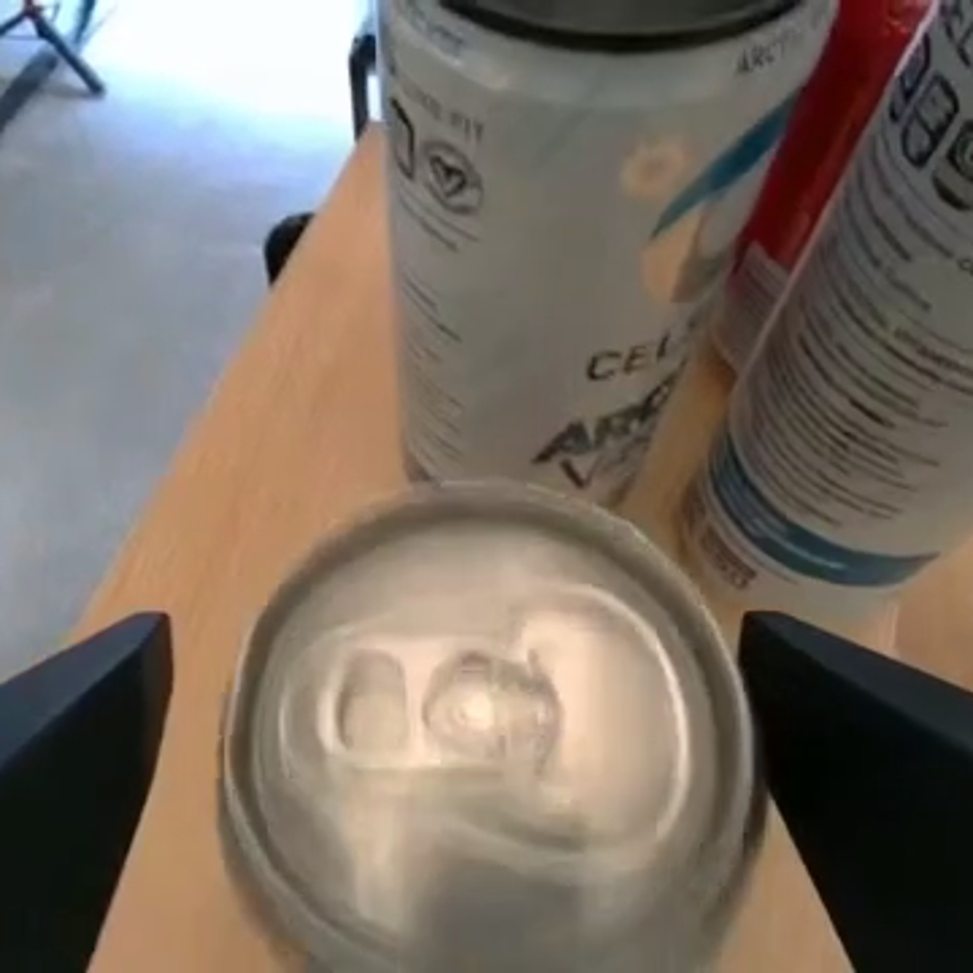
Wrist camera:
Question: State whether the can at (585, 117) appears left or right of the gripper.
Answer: right

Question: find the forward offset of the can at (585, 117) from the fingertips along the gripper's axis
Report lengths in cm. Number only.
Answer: 0.9

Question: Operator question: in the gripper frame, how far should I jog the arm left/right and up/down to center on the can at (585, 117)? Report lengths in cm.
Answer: right by 1.5 / up by 6.2

